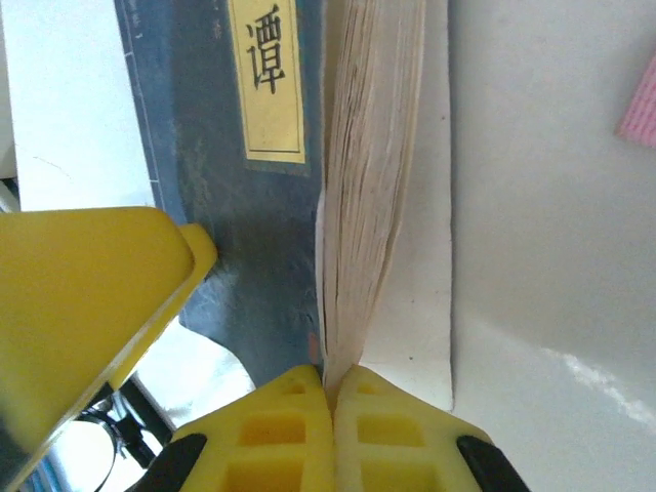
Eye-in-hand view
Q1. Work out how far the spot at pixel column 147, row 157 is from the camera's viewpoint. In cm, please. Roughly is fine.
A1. 17 cm

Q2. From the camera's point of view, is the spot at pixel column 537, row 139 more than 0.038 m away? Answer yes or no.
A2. Yes

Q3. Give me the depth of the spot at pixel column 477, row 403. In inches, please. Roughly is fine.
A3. 4 in

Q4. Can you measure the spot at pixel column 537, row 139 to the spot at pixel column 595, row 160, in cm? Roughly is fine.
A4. 1 cm

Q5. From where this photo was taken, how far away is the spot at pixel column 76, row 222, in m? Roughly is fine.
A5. 0.06 m

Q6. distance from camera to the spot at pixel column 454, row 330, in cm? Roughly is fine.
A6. 11 cm

